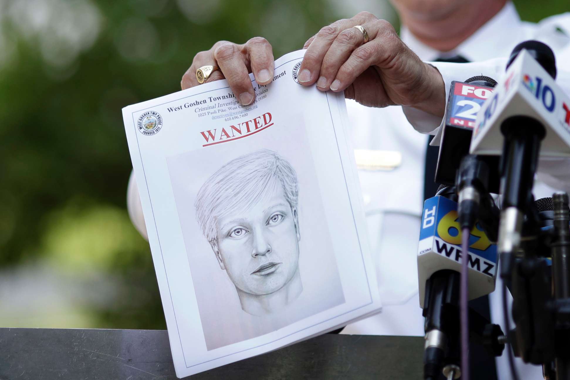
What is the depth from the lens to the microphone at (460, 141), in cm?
597.6
